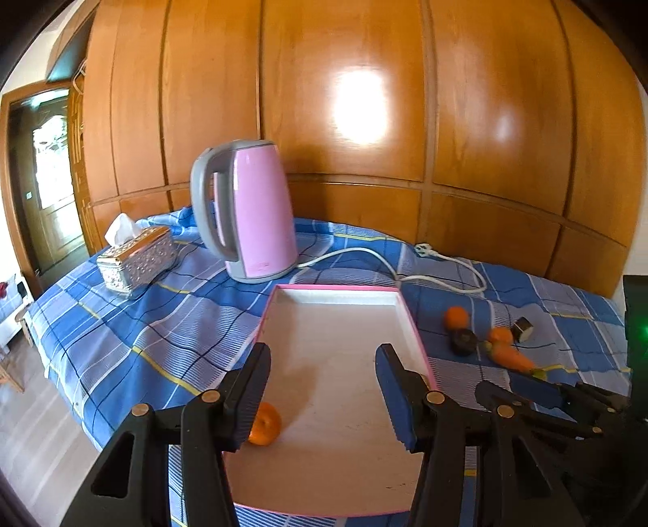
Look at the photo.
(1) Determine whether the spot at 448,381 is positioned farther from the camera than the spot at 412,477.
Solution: Yes.
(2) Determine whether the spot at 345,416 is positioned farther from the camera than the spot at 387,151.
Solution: No.
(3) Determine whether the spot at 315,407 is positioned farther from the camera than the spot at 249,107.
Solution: No.
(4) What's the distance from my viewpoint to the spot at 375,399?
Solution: 23.2 centimetres.
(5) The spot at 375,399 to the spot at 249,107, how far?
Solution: 64.2 centimetres.
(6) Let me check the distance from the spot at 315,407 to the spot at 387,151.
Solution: 48.5 centimetres.
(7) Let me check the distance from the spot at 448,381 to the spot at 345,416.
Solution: 13.0 centimetres.
